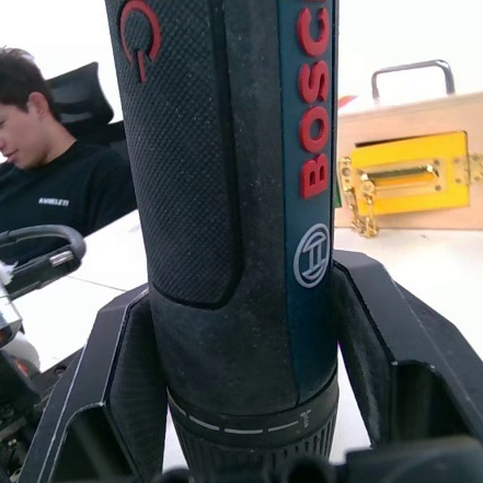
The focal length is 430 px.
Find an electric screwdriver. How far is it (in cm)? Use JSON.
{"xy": [228, 81], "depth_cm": 5.7}
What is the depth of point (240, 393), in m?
0.076
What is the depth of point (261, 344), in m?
0.071
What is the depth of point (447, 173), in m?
0.377
